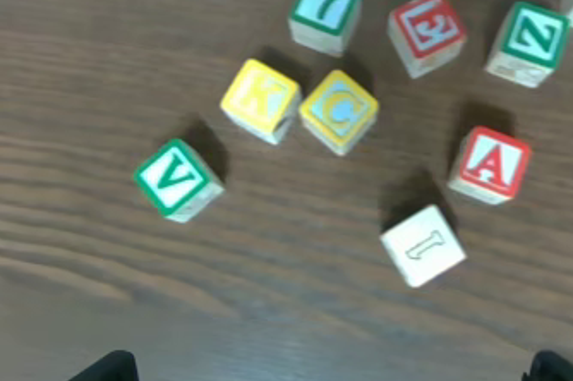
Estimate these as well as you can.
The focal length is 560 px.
Operator: How wide is the yellow cube at (340,110), so I know how far to open the claw? Answer in cm. Round it.
Robot: 3 cm.
Operator: Work out how far the yellow cube at (340,110) is from the camera's viewpoint. Answer in cm. Round it.
Robot: 28 cm.
